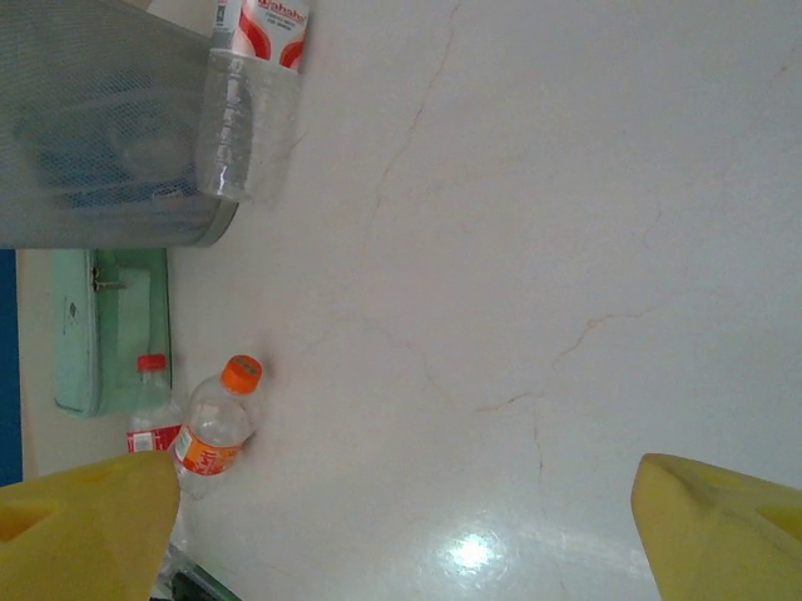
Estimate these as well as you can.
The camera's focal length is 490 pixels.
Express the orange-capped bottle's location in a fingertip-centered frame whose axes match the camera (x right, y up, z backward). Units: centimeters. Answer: (-15.7, -7.9, -32.4)
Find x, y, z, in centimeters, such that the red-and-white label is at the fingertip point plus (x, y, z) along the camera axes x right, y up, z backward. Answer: (-9.8, 22.8, -25.7)
